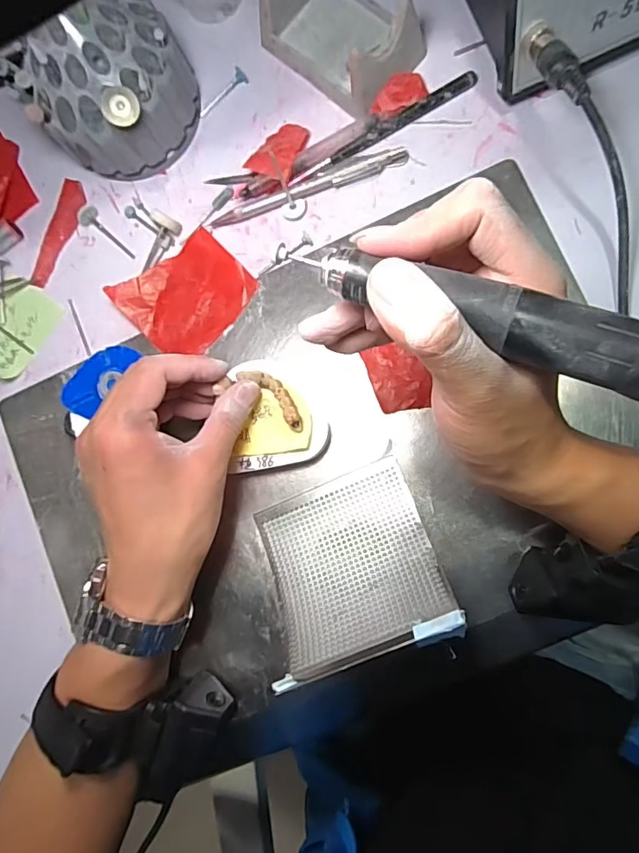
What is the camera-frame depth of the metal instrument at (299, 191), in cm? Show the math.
Edges: (213, 228), (408, 151)
Physical size across the view ≈ 14.2 cm
Apparent size = sqrt((408 - 213)^2 + (228 - 151)^2) = 210 px
Focal length ≈ 490 px
Distance from the camera = focal length * physical size / apparent size = 490 * 14.2 / 210 = 33.1 cm
